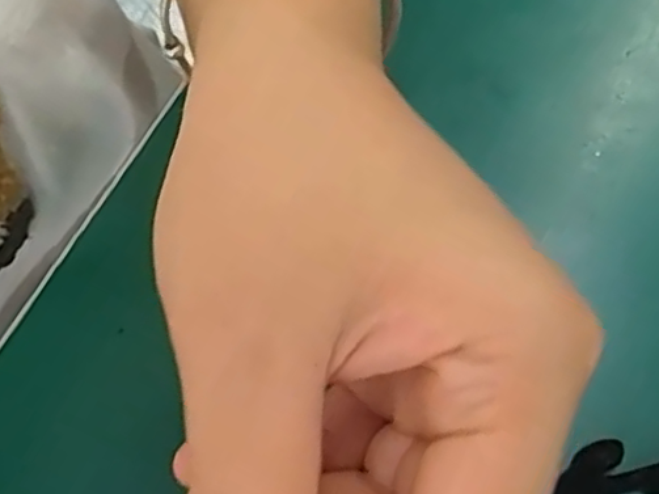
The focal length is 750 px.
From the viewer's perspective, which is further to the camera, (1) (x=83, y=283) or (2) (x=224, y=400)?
(1) (x=83, y=283)

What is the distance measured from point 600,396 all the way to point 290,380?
0.438 feet

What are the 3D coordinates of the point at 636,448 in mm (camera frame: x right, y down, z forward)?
(88, 58, 207)

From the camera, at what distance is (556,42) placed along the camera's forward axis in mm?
262

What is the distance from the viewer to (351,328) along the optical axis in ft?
0.402

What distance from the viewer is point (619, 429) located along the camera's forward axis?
21.0 cm

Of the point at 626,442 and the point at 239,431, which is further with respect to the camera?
the point at 626,442

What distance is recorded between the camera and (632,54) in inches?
9.88

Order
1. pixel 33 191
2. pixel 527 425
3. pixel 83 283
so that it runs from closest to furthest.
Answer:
pixel 527 425 → pixel 33 191 → pixel 83 283

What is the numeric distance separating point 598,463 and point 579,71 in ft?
0.437

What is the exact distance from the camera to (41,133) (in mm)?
222

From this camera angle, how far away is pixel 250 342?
118 mm

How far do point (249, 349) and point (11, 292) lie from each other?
16.7 centimetres

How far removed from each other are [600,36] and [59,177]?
18.6cm

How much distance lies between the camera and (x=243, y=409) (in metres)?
0.117

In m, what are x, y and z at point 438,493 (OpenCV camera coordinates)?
(0.018, 0.039, 0.119)

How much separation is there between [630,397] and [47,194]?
0.187 meters

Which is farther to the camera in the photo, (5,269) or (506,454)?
(5,269)

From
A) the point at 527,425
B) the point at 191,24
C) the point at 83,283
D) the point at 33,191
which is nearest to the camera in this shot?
the point at 527,425

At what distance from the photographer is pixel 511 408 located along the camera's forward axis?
11.4cm

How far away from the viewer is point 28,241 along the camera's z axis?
0.252m

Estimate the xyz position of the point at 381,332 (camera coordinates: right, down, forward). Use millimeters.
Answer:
(9, 14, 122)
